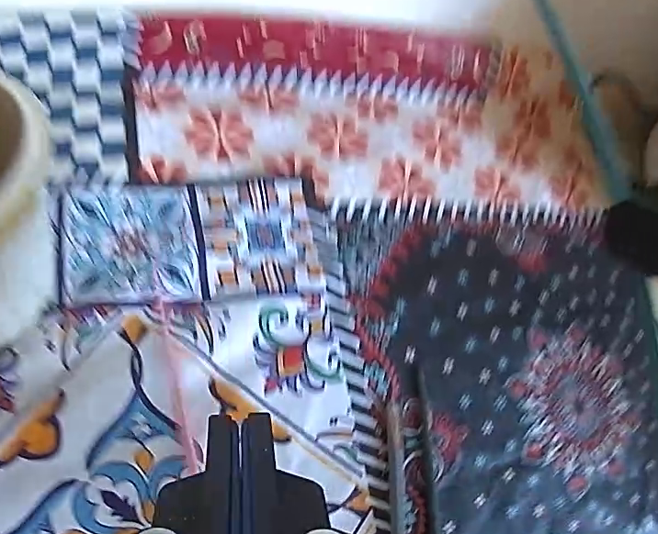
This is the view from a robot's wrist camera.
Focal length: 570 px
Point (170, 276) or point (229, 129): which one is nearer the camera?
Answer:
point (170, 276)
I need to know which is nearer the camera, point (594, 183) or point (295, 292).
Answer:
point (295, 292)
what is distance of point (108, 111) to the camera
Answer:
29.8 centimetres
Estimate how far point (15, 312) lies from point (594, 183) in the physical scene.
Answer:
41.8 centimetres
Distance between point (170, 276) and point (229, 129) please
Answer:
10.6 centimetres
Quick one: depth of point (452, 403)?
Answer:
27.5 centimetres
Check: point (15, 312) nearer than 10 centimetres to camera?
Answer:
no
